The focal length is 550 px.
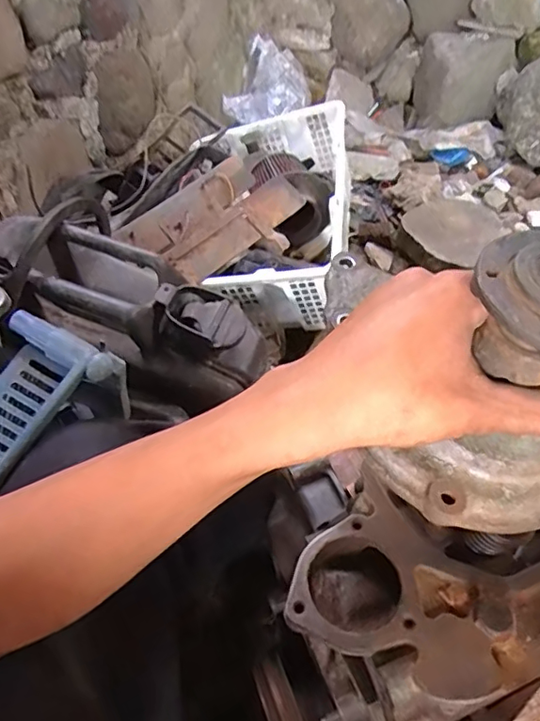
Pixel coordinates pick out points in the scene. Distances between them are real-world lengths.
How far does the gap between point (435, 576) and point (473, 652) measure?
44mm

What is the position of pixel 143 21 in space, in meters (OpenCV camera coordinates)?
(-0.230, -0.616, 0.992)

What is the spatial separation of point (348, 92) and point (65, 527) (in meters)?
1.50

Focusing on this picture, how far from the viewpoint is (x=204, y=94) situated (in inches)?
51.25

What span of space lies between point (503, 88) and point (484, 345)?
4.731ft

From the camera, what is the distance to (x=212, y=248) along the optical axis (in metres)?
0.85

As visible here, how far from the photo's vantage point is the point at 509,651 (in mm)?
299

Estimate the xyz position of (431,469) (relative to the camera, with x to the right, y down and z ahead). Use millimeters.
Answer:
(78, 53, 264)

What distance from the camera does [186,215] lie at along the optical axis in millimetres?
843

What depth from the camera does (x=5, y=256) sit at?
0.59 meters

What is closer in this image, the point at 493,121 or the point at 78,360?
the point at 78,360

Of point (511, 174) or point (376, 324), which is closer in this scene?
point (376, 324)

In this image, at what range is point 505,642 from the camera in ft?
0.99

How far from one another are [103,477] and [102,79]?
0.93m

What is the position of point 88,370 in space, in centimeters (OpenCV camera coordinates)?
(-12.5, 0.7, 37.7)

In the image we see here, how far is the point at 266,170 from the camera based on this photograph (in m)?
0.94

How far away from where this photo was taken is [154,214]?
83.3 centimetres

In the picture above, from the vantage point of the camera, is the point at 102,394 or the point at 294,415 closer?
the point at 294,415

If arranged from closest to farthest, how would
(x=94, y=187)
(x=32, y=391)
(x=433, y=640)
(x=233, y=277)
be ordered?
(x=433, y=640) → (x=32, y=391) → (x=233, y=277) → (x=94, y=187)

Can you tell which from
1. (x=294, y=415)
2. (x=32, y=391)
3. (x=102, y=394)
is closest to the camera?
(x=294, y=415)

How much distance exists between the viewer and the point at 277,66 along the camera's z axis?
1.35 metres

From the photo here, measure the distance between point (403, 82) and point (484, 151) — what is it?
294mm

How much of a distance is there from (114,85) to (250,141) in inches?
10.67
